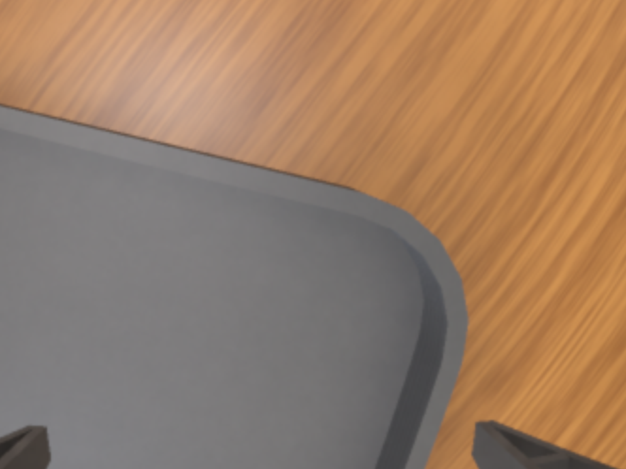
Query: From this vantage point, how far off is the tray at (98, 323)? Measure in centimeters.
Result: It's 18.8 centimeters away.
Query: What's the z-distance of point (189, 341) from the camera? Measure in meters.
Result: Looks like 0.191 meters.
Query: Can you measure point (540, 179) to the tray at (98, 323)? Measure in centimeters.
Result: I get 15.5 centimeters.
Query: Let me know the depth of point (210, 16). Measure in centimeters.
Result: Somewhere near 18.0 centimeters.
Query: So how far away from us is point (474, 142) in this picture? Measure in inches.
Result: About 7.6 inches from the camera.
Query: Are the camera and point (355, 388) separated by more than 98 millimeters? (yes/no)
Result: yes
